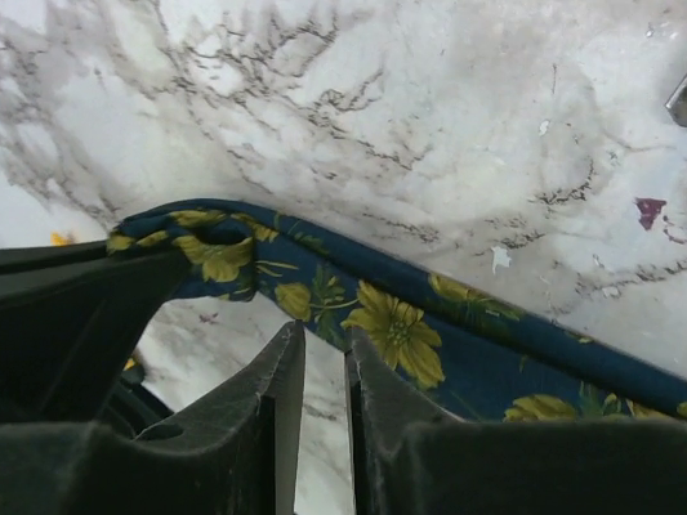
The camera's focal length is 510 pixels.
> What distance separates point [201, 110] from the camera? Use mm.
227 millimeters
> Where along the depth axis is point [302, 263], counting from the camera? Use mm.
202 millimeters
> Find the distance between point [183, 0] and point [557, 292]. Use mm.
191 millimeters
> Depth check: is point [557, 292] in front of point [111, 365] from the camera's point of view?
Yep
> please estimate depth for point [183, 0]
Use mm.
217 millimeters
